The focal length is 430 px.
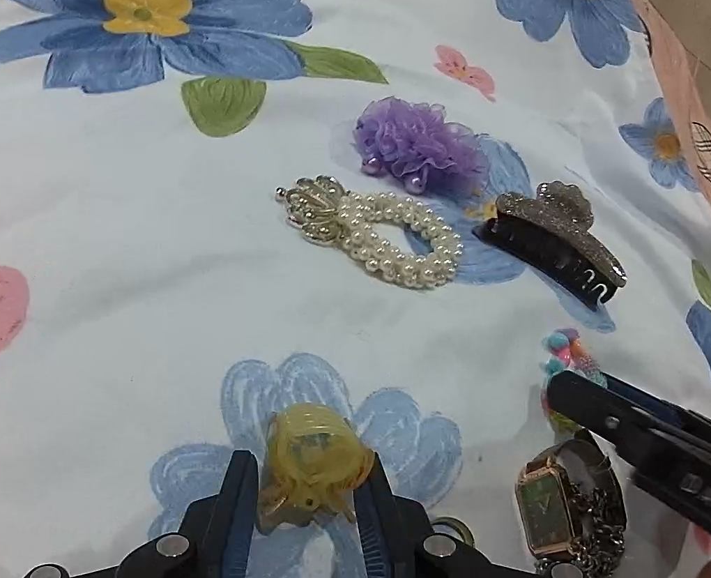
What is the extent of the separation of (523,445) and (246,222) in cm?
15.1

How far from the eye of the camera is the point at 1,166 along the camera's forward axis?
155 mm

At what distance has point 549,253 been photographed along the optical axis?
0.768 feet

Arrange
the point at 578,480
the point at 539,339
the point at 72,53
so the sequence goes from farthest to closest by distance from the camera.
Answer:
the point at 72,53, the point at 539,339, the point at 578,480

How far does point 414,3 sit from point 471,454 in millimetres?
467

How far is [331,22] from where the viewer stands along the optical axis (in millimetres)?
354

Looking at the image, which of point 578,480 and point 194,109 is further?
point 194,109

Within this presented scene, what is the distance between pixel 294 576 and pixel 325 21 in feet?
1.375

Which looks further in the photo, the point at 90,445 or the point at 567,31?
the point at 567,31

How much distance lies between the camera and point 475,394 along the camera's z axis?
168mm

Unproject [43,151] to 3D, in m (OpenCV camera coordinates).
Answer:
(-0.152, -0.077, 0.167)

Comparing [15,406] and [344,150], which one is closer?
[15,406]

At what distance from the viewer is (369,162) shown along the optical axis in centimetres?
23.9

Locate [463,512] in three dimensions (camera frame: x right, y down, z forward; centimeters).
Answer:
(4.1, 7.8, 13.7)

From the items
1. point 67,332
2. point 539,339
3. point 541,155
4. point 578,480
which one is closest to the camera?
point 67,332

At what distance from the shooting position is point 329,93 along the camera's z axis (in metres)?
0.276

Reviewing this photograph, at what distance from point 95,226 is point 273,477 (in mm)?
124

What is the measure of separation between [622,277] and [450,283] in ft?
0.385

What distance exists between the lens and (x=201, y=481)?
11.5cm

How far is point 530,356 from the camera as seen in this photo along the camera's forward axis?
0.623 ft

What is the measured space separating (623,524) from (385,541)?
14.6 cm

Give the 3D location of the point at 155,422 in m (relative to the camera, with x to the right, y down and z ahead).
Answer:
(-0.063, 0.041, 0.120)

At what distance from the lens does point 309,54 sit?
0.312m
